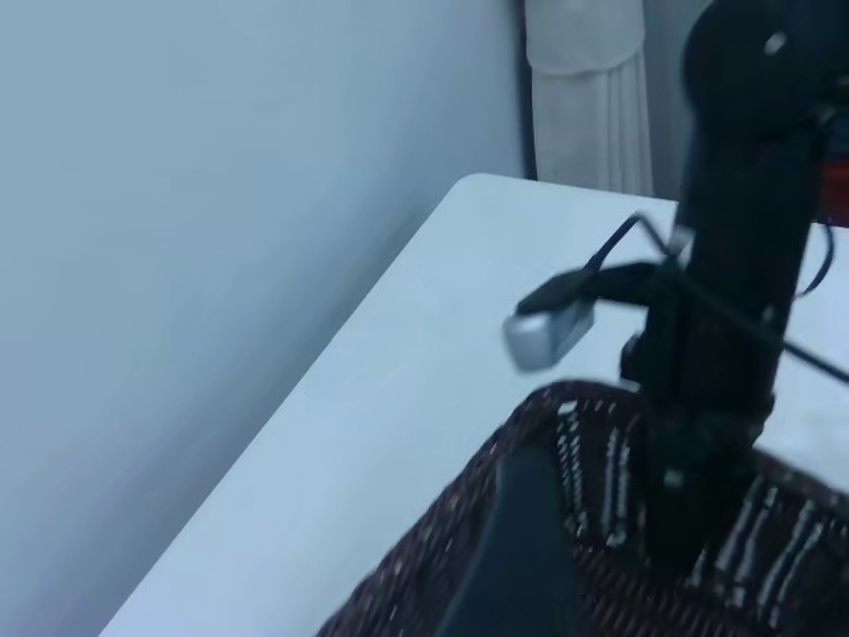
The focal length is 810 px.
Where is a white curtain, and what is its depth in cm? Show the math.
Position in the image: (589, 94)
Endpoints: (532, 100), (646, 94)
Span in pixels = √((646 − 532)² + (100 − 94)²) = 114 px
Physical span ≈ 18.9 cm
Depth = focal length × physical span / span in pixels = 810 × 18.9 / 114 = 134.3 cm
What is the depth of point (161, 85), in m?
0.68
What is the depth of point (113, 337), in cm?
69.9
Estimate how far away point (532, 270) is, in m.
0.85
